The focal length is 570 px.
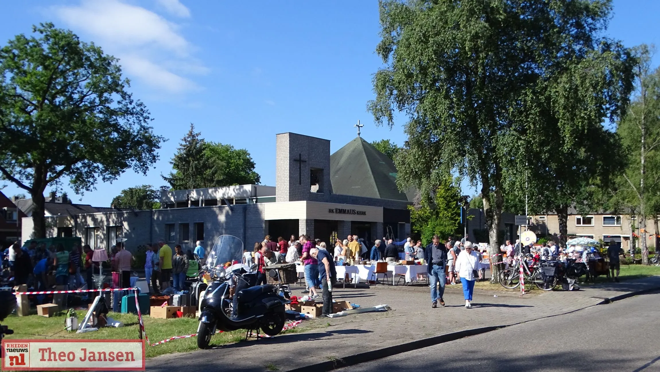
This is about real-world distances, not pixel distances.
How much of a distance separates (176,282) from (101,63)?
24535 mm

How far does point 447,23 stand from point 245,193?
19332 mm

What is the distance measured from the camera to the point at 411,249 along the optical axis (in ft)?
78.5

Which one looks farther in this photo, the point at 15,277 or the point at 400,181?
the point at 400,181

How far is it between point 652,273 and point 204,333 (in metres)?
27.7

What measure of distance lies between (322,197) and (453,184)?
43.8 feet

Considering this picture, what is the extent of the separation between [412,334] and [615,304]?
902 centimetres

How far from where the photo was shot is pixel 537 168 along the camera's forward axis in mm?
18891

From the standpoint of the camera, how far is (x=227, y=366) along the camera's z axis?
755 cm

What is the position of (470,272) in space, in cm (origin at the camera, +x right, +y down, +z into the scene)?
(350, 216, 1426)

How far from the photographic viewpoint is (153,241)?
121ft

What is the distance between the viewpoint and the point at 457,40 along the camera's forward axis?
18250 mm

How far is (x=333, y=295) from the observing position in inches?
690

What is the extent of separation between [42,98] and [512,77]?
2800 cm

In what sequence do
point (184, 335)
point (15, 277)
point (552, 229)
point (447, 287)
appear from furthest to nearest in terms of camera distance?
point (552, 229) > point (447, 287) > point (15, 277) > point (184, 335)

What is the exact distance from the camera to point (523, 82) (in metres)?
18.8

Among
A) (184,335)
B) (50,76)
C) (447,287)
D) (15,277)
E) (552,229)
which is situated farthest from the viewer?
(552,229)

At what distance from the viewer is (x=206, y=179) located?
67.5 m

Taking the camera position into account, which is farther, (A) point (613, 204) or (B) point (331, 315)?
(A) point (613, 204)

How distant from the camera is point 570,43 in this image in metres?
18.8

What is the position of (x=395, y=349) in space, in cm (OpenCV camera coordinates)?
(105, 262, 917)

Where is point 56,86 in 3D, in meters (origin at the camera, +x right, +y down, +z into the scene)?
(-16.70, -6.09, 34.91)

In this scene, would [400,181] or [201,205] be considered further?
[201,205]
